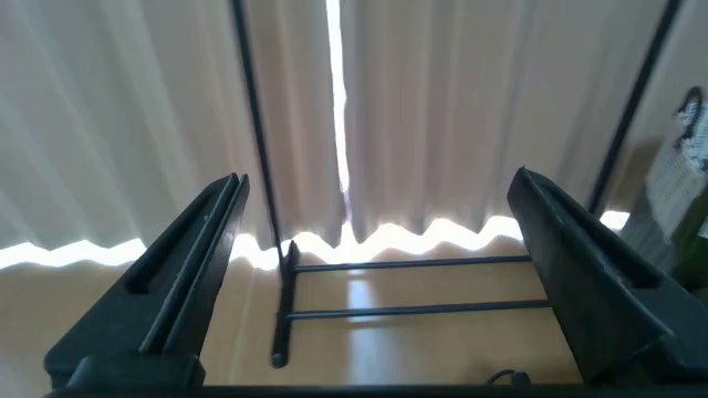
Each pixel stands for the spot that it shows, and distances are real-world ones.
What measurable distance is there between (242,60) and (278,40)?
0.795 ft

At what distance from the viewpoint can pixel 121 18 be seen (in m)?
0.77

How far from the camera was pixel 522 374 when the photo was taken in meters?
0.78

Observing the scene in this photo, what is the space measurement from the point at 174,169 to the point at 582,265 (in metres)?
1.04

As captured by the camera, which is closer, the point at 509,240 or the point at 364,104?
the point at 364,104

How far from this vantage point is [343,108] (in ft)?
2.94

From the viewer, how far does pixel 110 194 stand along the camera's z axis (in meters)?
1.03

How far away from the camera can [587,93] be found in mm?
903

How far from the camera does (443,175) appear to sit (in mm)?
1038

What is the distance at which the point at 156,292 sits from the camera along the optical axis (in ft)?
0.43

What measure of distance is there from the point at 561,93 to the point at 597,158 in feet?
0.81

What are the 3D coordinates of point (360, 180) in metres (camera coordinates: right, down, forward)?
(0.025, -0.050, 1.023)

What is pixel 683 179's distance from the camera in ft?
2.09

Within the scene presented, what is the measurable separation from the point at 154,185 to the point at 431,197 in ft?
2.64

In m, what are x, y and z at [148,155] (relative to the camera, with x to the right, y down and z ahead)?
(-0.550, -0.117, 0.986)

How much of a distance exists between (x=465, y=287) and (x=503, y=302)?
0.10m

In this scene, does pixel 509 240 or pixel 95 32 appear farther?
pixel 509 240

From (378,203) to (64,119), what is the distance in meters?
0.85

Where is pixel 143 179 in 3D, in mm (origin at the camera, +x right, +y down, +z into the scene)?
(-584, -53, 1018)

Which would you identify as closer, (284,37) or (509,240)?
(284,37)

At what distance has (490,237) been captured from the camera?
1.14 m
